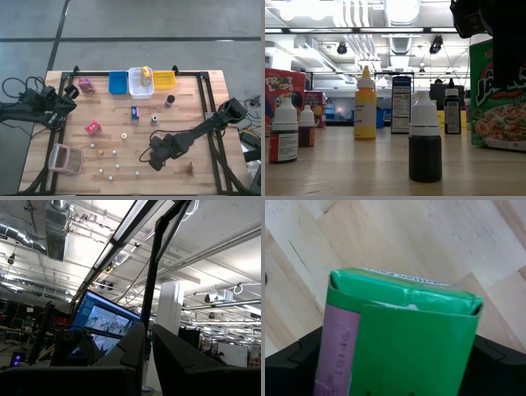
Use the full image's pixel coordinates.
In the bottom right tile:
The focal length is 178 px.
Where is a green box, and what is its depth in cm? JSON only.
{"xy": [401, 335], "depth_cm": 5.4}
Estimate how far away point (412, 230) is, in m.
0.16
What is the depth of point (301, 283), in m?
0.18
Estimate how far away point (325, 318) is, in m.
0.06
